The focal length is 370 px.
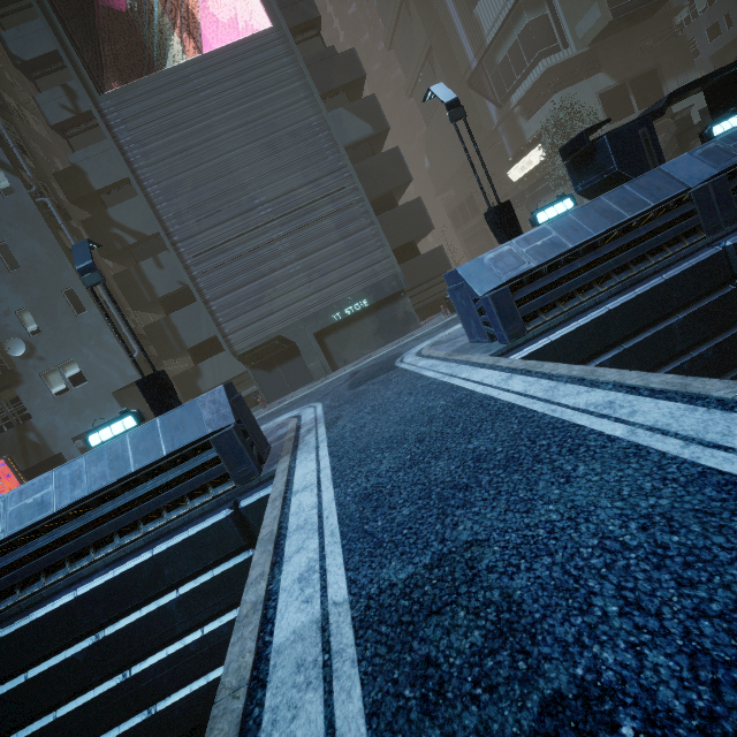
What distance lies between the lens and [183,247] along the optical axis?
1681cm

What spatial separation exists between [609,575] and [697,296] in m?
8.98

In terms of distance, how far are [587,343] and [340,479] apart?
612cm

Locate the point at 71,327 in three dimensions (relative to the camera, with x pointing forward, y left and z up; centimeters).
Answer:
(1773, 1427, 197)

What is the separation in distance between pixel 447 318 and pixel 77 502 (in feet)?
49.9

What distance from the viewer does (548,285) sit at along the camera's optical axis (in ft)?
27.5

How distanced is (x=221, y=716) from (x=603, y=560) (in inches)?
108

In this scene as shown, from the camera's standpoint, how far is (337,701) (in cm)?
225

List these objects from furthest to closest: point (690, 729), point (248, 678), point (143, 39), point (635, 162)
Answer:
1. point (143, 39)
2. point (635, 162)
3. point (248, 678)
4. point (690, 729)

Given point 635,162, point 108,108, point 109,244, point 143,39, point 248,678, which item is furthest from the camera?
point 143,39

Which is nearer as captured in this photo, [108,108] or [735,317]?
[735,317]

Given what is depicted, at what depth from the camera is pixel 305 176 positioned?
17.4m

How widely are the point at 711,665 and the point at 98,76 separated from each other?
1879 inches

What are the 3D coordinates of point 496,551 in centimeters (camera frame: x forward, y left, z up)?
(277, -97, -137)

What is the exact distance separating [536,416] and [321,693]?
3476 millimetres

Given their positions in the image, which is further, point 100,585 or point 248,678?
point 100,585

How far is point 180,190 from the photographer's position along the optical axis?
16609mm

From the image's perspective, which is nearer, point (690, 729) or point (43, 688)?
point (690, 729)

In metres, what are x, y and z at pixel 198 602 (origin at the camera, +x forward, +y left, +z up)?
(7.14, 3.29, -4.54)

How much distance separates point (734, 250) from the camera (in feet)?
27.2

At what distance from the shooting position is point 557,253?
8234 millimetres

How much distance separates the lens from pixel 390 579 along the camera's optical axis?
3.01 meters

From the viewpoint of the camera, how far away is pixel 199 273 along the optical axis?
1702 centimetres
